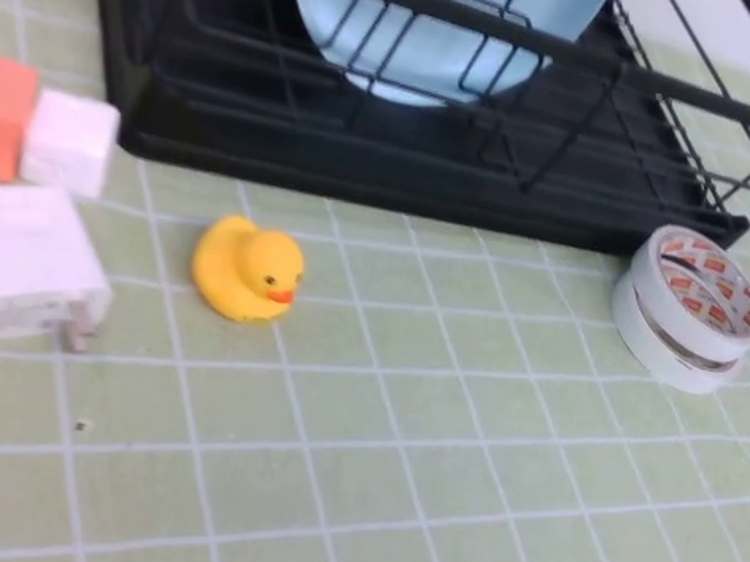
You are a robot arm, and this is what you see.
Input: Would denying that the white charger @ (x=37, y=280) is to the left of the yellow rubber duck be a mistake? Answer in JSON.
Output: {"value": "yes"}
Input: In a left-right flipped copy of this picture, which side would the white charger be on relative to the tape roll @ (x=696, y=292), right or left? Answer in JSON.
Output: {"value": "right"}
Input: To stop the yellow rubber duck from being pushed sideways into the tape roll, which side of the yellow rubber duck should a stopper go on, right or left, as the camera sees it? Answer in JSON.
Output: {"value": "right"}
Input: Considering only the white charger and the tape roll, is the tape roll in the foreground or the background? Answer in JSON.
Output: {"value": "the background"}
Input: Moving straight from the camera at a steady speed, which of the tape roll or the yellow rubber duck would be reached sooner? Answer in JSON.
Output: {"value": "the yellow rubber duck"}
